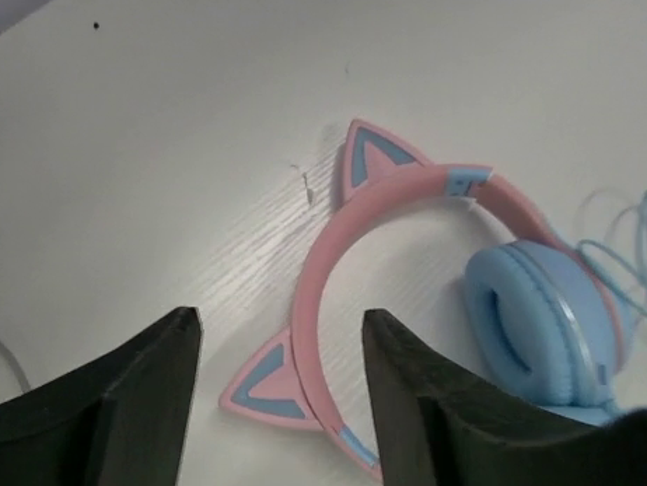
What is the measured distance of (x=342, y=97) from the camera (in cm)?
33.3

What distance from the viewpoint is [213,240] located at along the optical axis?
30.3cm

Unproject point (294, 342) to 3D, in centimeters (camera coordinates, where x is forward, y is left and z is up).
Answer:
(27.0, 1.4, -4.9)

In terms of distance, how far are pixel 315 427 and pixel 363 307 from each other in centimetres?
7.5

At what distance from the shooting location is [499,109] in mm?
347

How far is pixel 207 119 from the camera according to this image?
0.317 meters

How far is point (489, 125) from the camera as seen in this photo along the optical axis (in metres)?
0.343

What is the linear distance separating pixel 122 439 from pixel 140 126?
254 millimetres

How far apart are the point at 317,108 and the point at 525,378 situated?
0.617 feet

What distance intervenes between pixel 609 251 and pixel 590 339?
0.117 m

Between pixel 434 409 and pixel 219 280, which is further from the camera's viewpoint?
pixel 219 280

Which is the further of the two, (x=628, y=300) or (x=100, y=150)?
(x=628, y=300)

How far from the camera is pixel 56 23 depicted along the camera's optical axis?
31.7 cm

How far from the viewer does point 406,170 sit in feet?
0.990

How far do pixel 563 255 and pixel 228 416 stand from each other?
0.609ft

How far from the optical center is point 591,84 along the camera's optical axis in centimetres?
36.1

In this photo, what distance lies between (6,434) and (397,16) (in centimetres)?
34.3

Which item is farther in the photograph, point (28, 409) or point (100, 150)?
point (100, 150)

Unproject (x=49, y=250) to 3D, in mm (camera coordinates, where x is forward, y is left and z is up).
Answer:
(288, 148, -4)

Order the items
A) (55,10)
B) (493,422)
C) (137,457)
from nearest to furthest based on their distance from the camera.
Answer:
1. (493,422)
2. (137,457)
3. (55,10)

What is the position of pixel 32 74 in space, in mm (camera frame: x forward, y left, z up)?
(308, 167, 97)

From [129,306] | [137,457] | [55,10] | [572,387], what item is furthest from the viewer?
[55,10]

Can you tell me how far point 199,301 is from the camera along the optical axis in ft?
0.966
